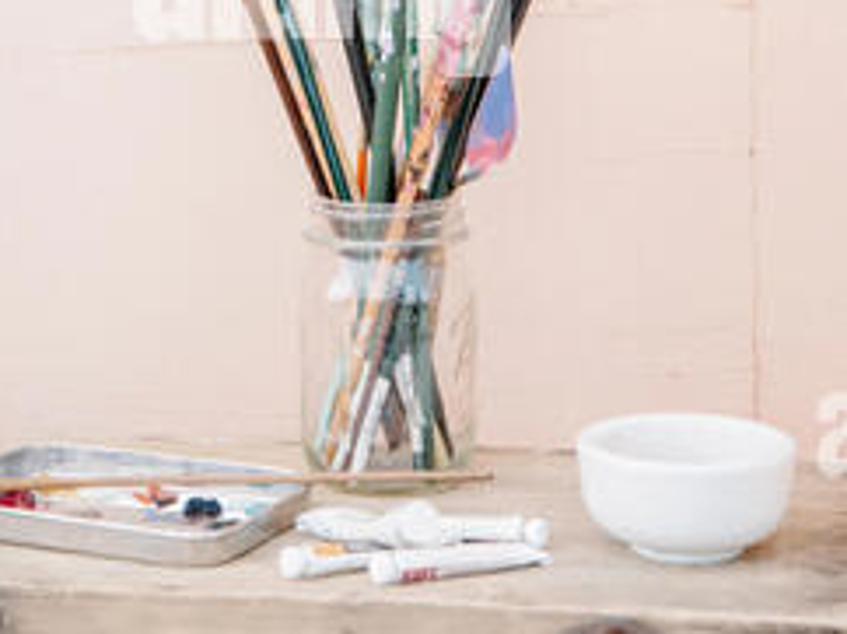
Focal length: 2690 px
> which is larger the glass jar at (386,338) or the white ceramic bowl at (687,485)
bigger is the glass jar
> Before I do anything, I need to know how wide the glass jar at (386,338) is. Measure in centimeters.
Maybe 8cm.
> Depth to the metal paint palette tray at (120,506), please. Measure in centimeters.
Maybe 125cm.
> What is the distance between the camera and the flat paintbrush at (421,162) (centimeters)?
I'd say 129cm.
